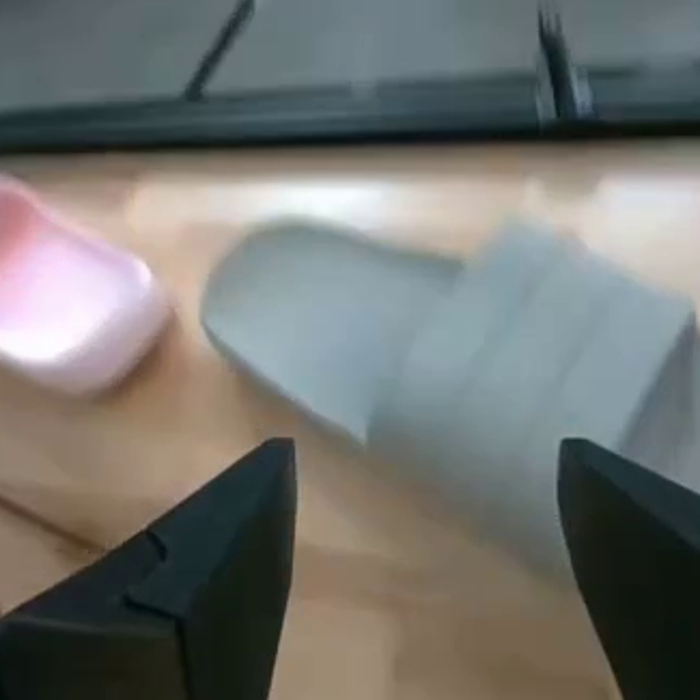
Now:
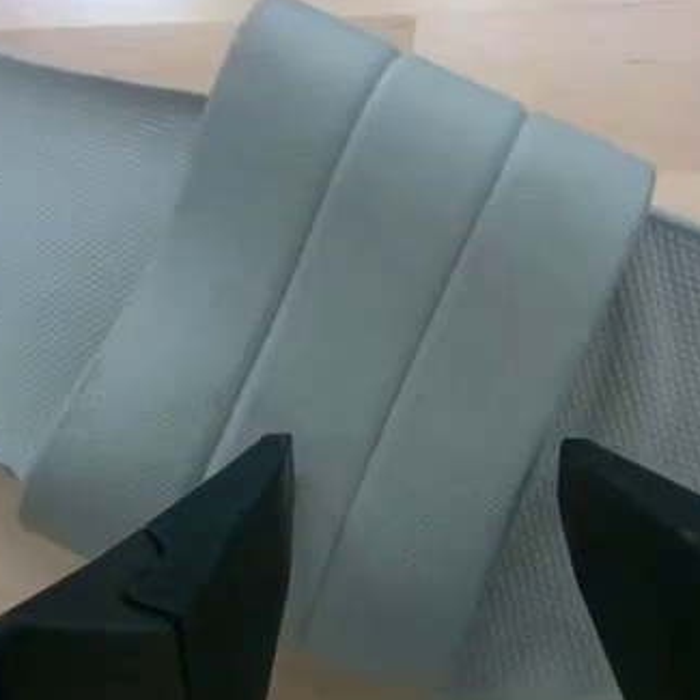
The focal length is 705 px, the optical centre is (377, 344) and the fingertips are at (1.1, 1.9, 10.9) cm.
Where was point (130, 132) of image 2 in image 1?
[425, 279]
